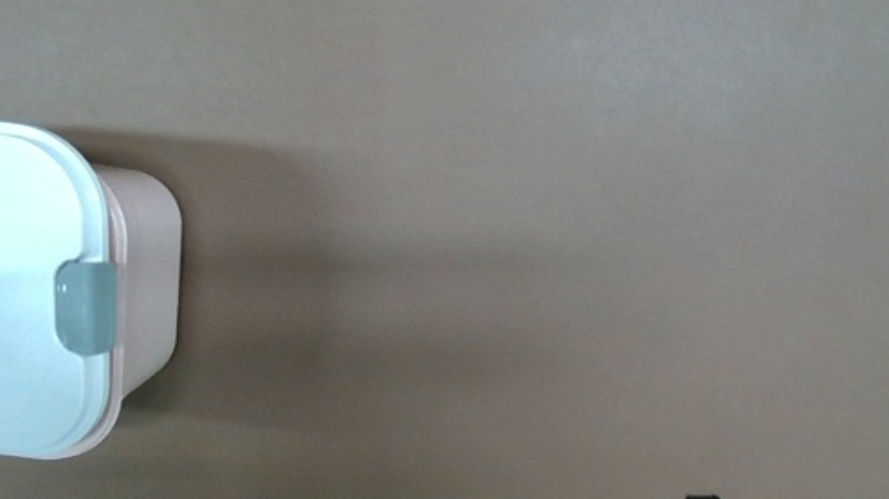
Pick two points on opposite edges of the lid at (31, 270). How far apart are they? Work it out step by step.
Actual size ≈ 24.1 cm
Edges: (31, 128), (31, 454)
Apparent size = 454 - 128 = 326 px
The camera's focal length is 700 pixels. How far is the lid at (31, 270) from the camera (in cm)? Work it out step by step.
Distance = focal length × actual size / apparent size = 700 × 24.1 / 326 = 51.7 cm
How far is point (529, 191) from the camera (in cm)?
62.3
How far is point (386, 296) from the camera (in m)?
0.645
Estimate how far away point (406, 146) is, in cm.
62.1
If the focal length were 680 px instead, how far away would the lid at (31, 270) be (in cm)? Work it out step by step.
Distance = focal length × actual size / apparent size = 680 × 24.1 / 326 = 50.3 cm
